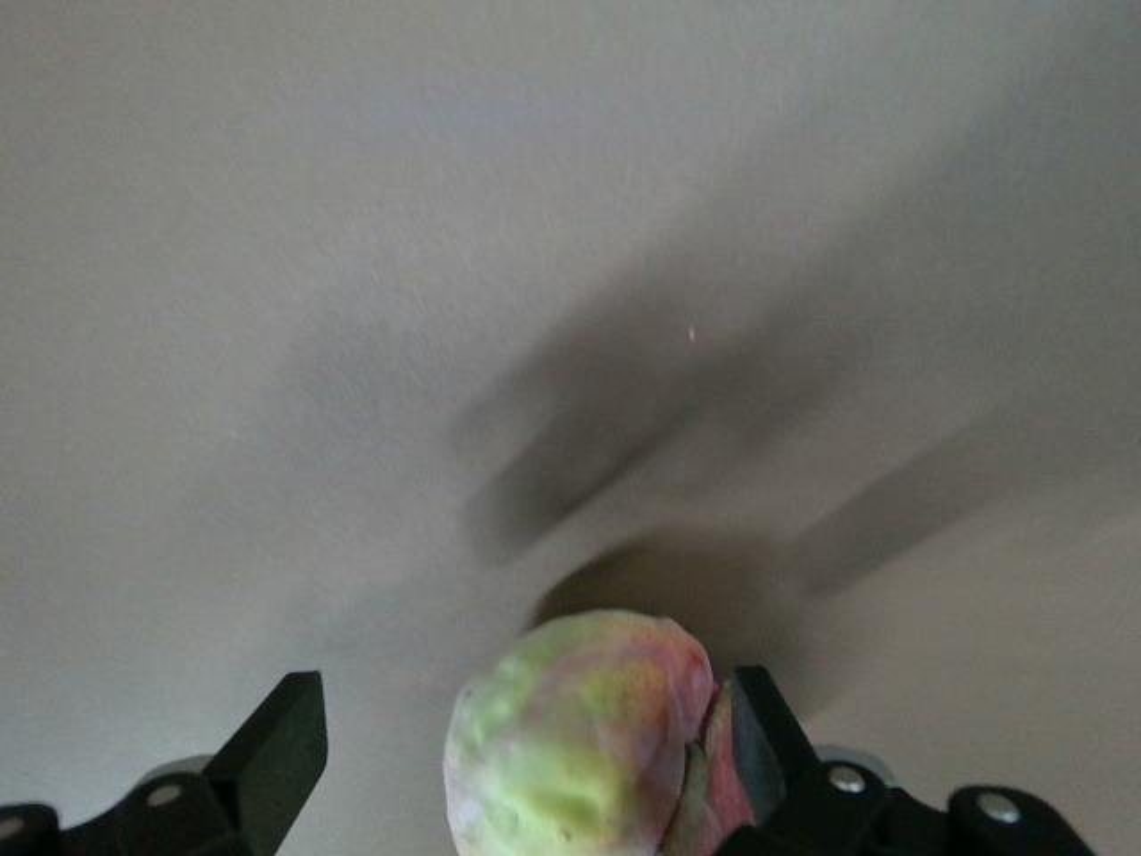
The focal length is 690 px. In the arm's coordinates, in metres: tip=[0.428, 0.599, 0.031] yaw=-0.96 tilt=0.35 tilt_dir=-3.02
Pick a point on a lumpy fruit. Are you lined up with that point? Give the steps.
Lumpy fruit: at (580, 739)
Where the gripper would land: (529, 682)
Gap right in the picture ≈ 0.015 m
Gap up in the picture ≈ 0.010 m, after correcting for the viewing angle (in raw pixels, the point is below the landing spot)
Picture right, in the arm's axes = (cos(yaw), sin(yaw)) = (cos(-0.96), sin(-0.96)) = (0.574, -0.819)
Picture up, in the arm's axes = (-sin(yaw), cos(yaw)) = (0.819, 0.574)
Move = gap right × picture right + gap up × picture up = 0.015 × (0.574, -0.819) + 0.010 × (0.819, 0.574) = (0.017, -0.007) m
Target = tip + move = (0.428, 0.599) + (0.017, -0.007) = (0.445, 0.592) m
Length of the move = √(0.017² + (-0.007)²) = 0.018 m
Lined up (within 0.02 m)? 0.018 < 0.02, so yes
